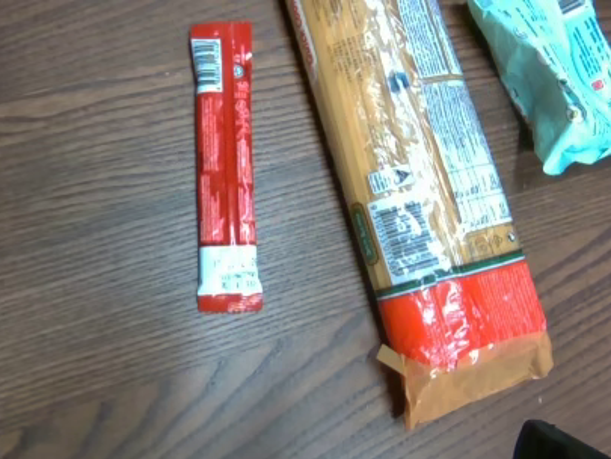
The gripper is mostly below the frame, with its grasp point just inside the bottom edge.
Of the red packet seen at (231, 289) and the green packet seen at (558, 65), which is nearer to your fingertips?
=> Closer one's the red packet.
